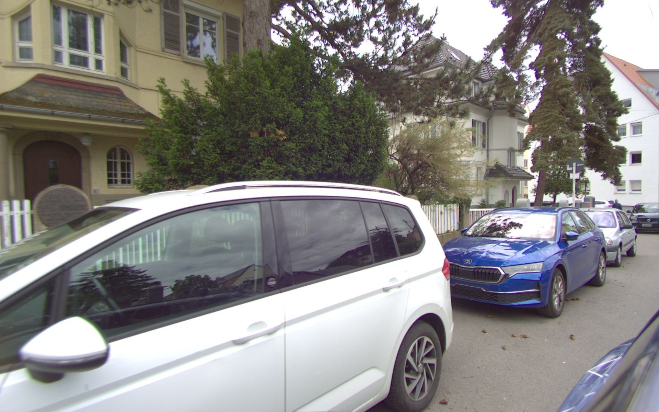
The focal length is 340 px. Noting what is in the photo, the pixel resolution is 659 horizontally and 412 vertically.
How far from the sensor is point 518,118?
25.8 m

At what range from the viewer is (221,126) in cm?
590

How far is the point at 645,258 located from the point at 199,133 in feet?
38.3

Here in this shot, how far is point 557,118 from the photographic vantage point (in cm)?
1956

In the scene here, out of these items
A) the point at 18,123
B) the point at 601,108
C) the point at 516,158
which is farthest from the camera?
the point at 516,158

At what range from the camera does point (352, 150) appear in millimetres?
6917

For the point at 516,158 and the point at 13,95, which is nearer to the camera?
the point at 13,95

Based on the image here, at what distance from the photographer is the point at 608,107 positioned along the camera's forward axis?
21.1 metres

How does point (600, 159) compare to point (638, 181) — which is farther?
point (638, 181)

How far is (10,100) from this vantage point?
23.7 feet

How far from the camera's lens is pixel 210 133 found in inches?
237

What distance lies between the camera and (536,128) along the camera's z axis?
20355 millimetres

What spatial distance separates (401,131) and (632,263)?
6641 mm

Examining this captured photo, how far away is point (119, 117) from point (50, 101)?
4.68ft

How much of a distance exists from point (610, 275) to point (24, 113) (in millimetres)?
12636

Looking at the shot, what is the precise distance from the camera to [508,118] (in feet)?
81.0

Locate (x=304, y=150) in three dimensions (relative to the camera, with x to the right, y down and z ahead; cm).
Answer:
(-37, -90, 623)

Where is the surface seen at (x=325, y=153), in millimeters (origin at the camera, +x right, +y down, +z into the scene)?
(14, -909, 6594)

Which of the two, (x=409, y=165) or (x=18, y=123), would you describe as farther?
(x=409, y=165)

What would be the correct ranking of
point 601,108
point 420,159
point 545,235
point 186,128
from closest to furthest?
point 545,235, point 186,128, point 420,159, point 601,108

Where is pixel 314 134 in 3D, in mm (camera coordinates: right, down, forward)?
(-184, -1149, 6043)

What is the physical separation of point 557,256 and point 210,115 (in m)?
5.81

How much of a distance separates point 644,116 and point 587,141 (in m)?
22.2
